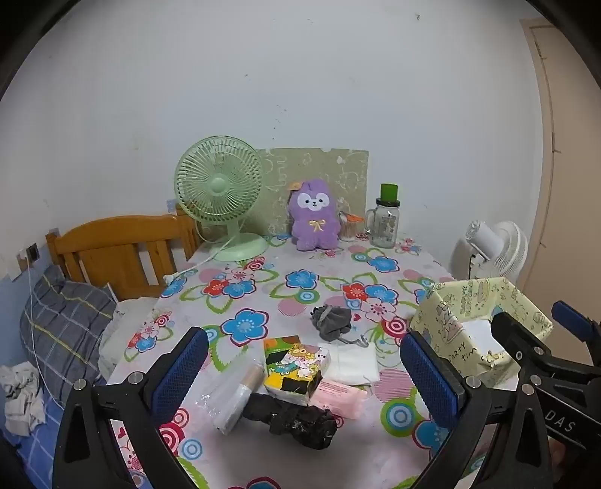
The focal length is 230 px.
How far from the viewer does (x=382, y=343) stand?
337mm

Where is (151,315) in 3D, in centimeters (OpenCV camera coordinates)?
(-30.7, 10.5, 38.8)

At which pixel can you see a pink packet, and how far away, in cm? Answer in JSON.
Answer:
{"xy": [340, 396], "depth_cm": 23.7}

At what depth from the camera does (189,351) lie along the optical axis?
0.273 feet

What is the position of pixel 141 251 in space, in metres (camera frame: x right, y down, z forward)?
(-0.627, -0.045, 0.736)

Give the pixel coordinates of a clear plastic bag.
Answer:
[232, 395]

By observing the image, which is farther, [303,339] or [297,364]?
[303,339]

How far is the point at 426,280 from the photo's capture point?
1.626 ft

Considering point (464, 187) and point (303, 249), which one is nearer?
point (303, 249)

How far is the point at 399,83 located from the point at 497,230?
26.15 inches

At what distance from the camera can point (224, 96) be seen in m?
0.550

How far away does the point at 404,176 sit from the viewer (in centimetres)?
70.8

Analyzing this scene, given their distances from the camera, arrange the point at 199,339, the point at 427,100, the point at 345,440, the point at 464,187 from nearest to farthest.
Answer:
the point at 199,339, the point at 345,440, the point at 427,100, the point at 464,187

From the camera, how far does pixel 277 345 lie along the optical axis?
30.8 centimetres

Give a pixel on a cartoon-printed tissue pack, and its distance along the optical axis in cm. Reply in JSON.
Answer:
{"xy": [294, 371], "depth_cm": 23.9}

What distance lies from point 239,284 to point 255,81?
0.604 m

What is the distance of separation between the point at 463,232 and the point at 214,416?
1042 mm

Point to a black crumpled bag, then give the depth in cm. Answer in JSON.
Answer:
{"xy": [296, 419], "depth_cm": 20.2}

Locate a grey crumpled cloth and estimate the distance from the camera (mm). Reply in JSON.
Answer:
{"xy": [332, 319], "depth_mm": 349}

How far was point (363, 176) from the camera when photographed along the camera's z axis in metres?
0.705

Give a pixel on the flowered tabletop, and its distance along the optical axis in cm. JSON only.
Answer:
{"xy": [262, 285], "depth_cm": 49.2}

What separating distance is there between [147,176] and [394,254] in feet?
2.778

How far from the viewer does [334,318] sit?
1.149 feet
